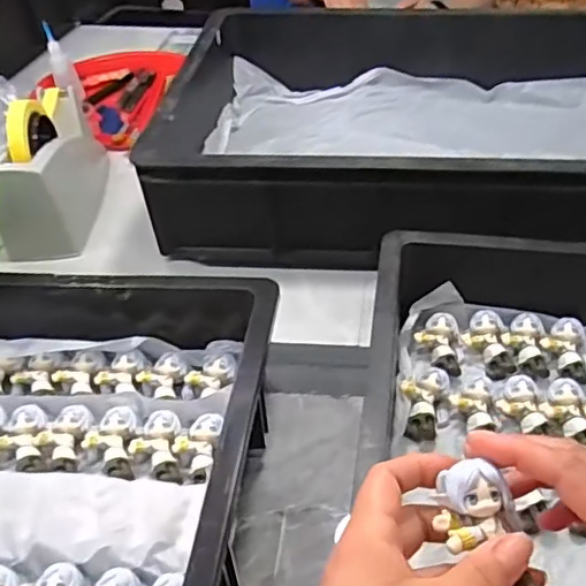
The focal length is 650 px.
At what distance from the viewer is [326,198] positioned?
0.618m

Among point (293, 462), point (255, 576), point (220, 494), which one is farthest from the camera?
point (293, 462)

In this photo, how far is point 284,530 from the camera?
1.423 feet

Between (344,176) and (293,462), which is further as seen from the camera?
(344,176)

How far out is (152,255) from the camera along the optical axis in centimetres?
70.1

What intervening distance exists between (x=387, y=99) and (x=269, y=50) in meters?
0.167

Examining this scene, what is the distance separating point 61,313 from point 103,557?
240mm

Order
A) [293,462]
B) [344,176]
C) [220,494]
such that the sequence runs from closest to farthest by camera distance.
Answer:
1. [220,494]
2. [293,462]
3. [344,176]

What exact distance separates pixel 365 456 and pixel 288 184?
32.0 cm

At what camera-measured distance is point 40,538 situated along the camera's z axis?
40.7 cm

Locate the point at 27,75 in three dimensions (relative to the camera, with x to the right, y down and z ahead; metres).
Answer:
(-0.343, -0.281, 0.908)

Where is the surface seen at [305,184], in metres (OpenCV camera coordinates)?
(0.013, -0.100, 0.613)

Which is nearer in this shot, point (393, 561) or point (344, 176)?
point (393, 561)

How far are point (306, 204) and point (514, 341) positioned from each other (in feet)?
0.762

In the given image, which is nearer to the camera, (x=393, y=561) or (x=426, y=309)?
(x=393, y=561)

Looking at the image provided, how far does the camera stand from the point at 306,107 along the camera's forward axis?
88.3cm

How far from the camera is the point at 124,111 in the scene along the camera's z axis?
0.910 m

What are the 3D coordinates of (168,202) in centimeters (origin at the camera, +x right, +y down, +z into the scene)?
(-11.4, -8.3, 62.5)

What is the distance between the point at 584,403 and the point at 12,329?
469 mm

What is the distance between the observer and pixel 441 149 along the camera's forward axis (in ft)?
2.700

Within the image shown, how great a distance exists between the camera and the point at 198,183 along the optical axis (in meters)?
0.611

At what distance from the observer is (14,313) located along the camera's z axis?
0.559 m

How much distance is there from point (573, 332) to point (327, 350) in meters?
0.214
